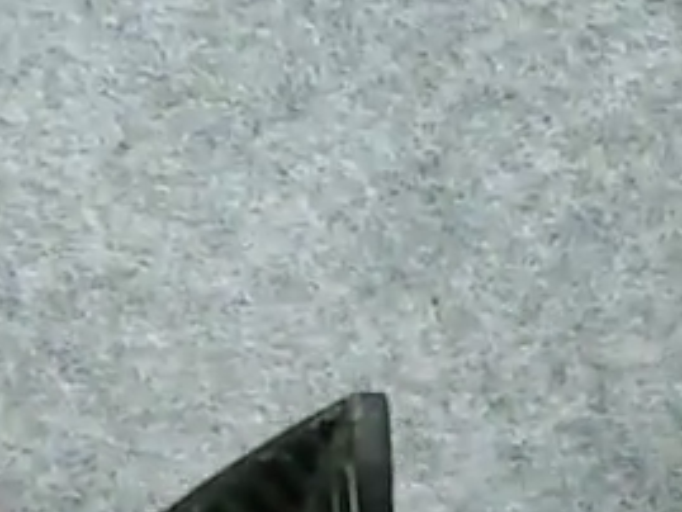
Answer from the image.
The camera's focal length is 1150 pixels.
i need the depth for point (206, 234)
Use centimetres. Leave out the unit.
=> 20.9
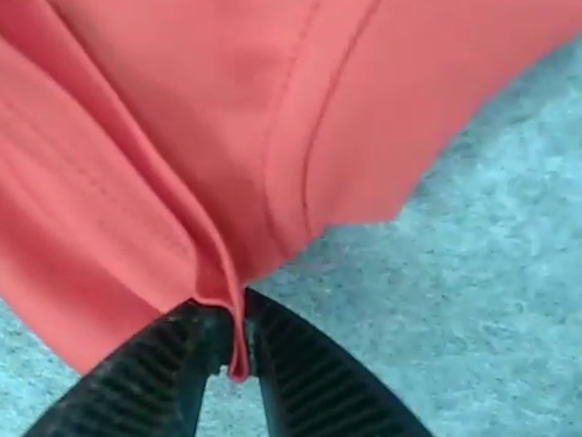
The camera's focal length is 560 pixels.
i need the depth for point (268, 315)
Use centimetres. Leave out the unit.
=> 12.0
